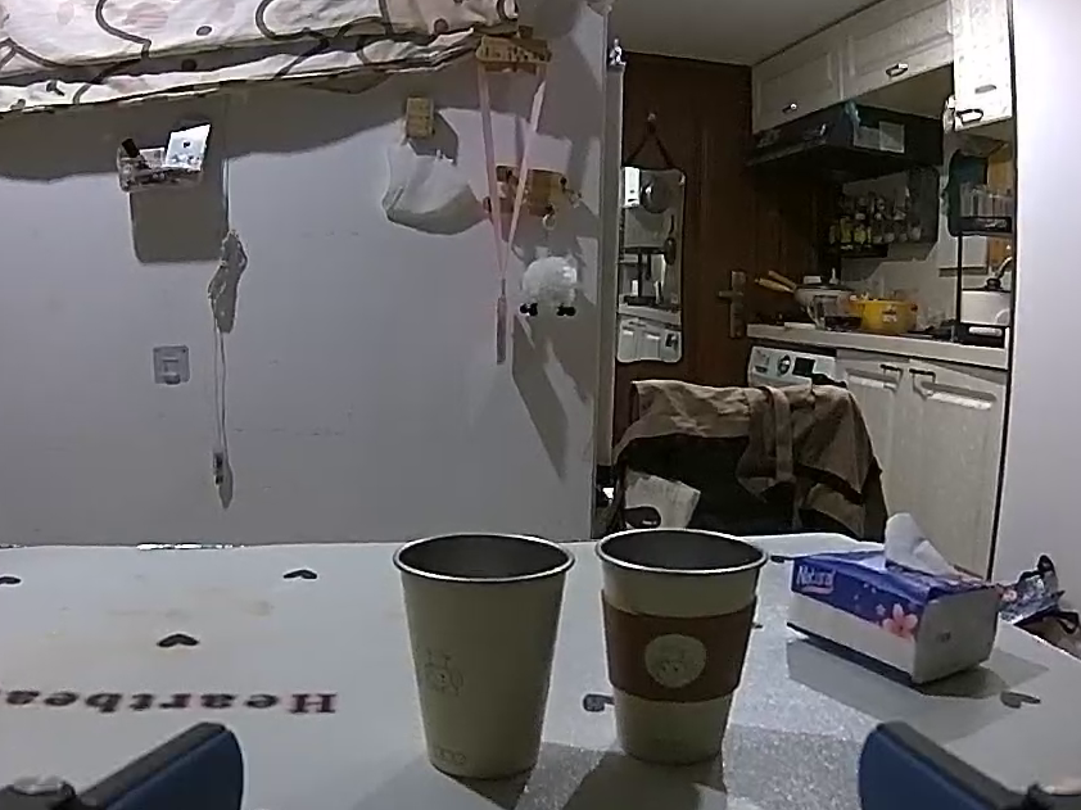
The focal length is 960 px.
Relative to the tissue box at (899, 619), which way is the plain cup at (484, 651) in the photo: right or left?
Left
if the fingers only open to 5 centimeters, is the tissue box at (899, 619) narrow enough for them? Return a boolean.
False
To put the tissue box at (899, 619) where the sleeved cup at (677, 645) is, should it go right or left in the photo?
Left
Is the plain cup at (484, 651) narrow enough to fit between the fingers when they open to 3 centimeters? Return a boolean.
False
